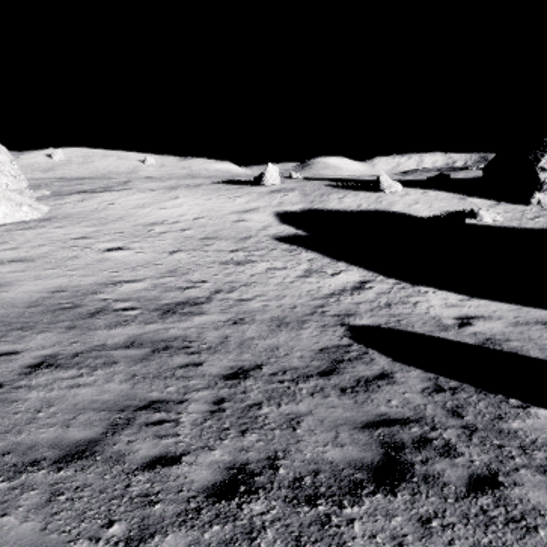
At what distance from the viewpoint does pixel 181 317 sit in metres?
14.2

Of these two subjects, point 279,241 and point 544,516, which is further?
point 279,241

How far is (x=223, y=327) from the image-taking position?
1362cm

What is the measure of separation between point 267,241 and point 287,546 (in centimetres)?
2210

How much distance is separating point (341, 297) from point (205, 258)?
7.13 metres

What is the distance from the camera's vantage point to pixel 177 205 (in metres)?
32.8

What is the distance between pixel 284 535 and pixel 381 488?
1.67m

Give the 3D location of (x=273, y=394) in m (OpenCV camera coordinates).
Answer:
(-0.07, 2.22, 9.39)

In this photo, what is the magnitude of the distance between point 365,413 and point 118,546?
5.10 metres

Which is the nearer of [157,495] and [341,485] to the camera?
[157,495]

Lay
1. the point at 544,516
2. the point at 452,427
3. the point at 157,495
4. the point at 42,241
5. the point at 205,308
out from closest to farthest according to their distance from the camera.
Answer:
1. the point at 157,495
2. the point at 544,516
3. the point at 452,427
4. the point at 205,308
5. the point at 42,241

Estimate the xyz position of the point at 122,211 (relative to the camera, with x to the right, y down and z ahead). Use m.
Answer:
(-10.15, -4.16, 30.91)

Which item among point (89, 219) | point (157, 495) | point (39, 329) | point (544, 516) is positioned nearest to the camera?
point (157, 495)

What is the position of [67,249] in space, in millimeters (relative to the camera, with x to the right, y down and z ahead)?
(-10038, -1175, 22151)

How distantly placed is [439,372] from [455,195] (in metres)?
27.8

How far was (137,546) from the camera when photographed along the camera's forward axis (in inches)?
191

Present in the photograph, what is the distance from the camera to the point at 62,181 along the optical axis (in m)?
42.4

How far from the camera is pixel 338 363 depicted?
11.6m

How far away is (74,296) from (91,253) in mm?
6662

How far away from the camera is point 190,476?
6.23 m

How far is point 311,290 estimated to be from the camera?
62.4 feet

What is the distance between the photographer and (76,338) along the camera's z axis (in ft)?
38.4

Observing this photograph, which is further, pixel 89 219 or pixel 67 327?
pixel 89 219
